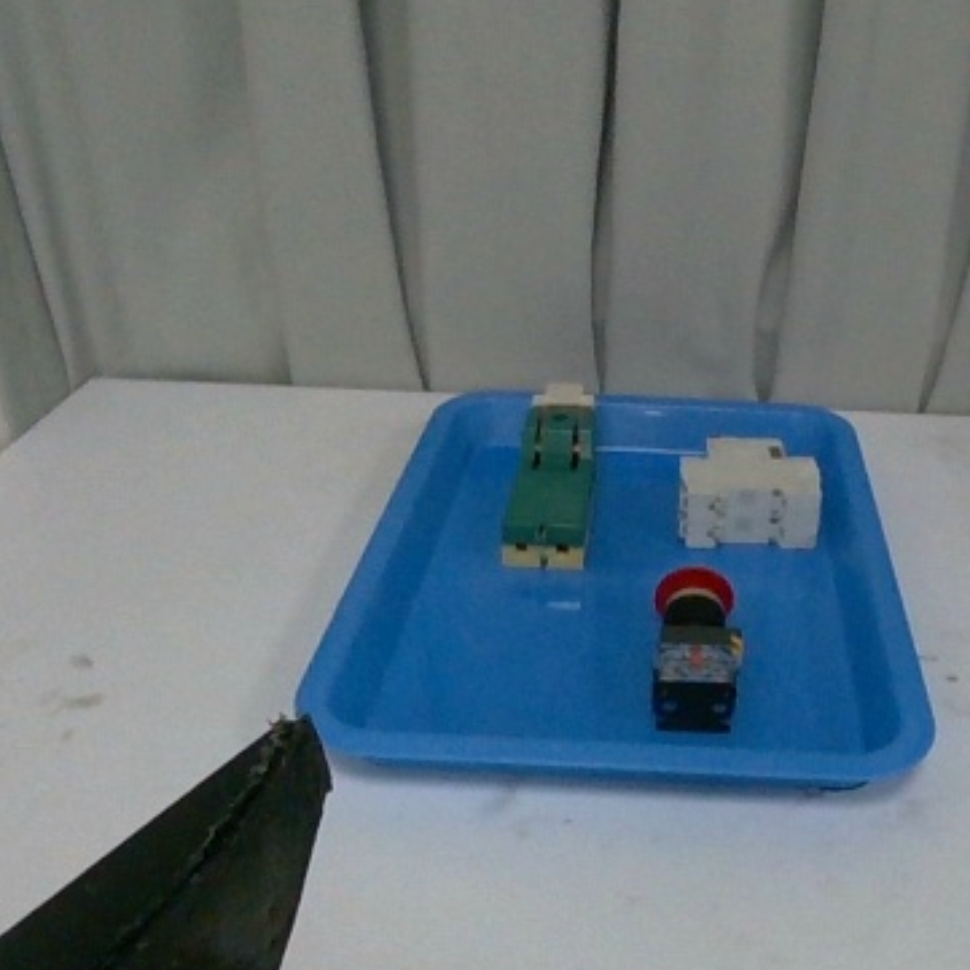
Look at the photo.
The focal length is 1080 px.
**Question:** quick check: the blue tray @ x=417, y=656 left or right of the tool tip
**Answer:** left

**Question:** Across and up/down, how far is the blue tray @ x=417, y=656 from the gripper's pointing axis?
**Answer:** 11.8 cm left / 25.2 cm down

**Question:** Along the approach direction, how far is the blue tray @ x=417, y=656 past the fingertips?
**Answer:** approx. 33.7 cm

